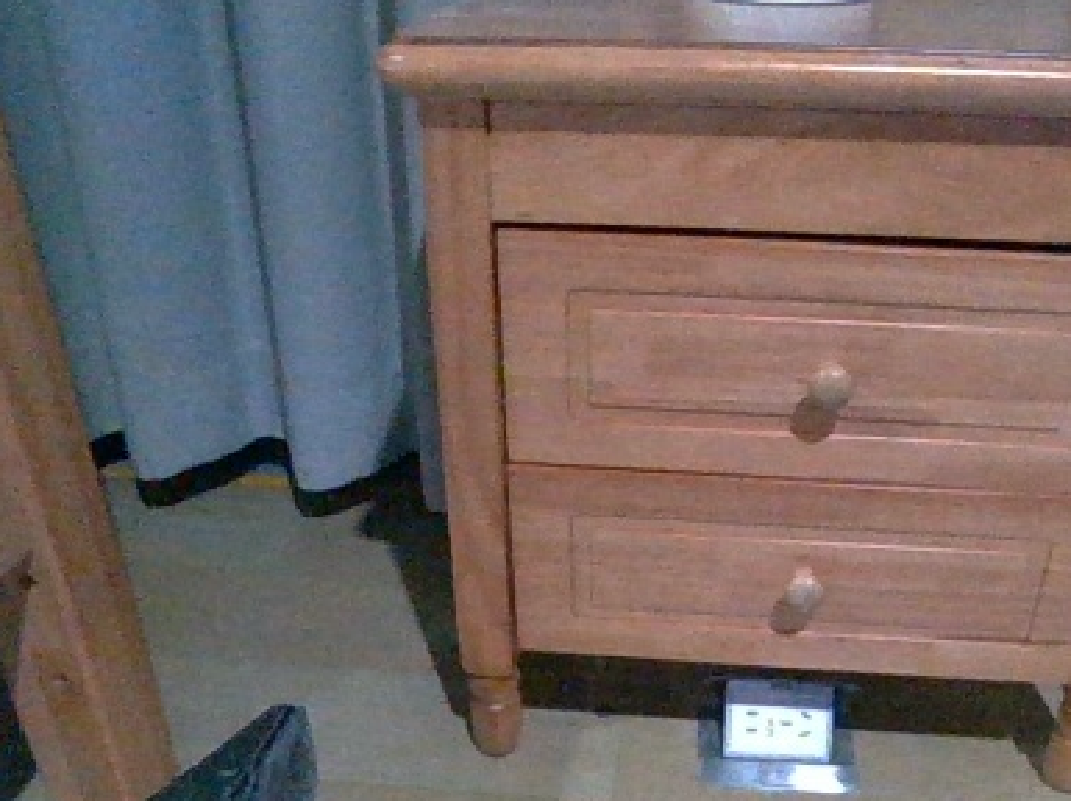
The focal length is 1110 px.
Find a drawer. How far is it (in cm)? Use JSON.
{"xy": [710, 354], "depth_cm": 60.6}
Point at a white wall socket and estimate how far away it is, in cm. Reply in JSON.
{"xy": [777, 721], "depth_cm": 82.0}
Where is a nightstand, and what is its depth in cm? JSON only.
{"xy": [847, 312], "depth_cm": 58.9}
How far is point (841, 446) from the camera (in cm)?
62.9
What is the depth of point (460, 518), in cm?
67.1
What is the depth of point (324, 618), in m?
0.943
